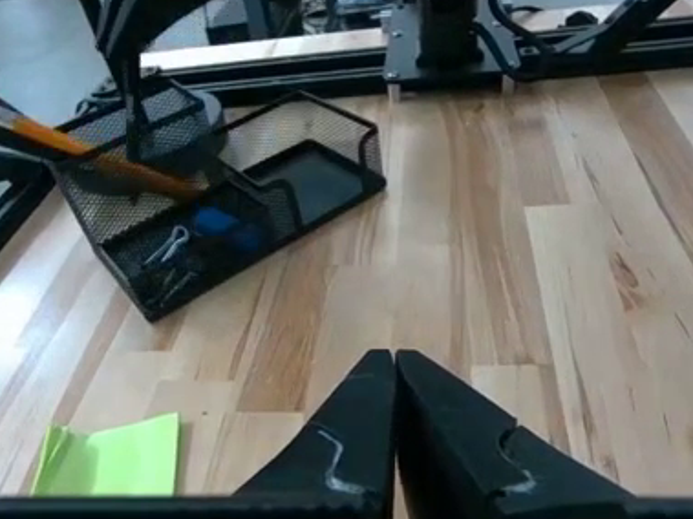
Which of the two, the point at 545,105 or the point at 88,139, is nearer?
the point at 88,139

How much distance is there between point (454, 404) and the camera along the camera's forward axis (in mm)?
80

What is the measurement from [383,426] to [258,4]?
5.703ft

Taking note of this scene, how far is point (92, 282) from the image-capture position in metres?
0.431

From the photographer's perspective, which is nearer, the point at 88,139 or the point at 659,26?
the point at 88,139

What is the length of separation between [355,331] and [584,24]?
1.482 ft

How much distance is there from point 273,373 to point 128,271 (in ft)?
0.443

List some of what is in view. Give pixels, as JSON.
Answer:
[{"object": "black mesh organizer", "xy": [291, 174]}]

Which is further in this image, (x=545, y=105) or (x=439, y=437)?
(x=545, y=105)

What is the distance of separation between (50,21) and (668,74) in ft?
14.614

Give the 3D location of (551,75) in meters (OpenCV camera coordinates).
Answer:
(0.197, -0.176, 0.570)

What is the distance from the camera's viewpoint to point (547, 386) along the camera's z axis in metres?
0.306

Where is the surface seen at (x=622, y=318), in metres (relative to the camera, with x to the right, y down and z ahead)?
(0.157, 0.034, 0.333)

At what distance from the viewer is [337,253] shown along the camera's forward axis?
0.417 metres

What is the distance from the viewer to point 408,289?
378 millimetres

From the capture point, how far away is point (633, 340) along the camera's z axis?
0.320 meters

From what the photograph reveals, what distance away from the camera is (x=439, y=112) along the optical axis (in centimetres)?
55.5

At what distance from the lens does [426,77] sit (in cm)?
56.8
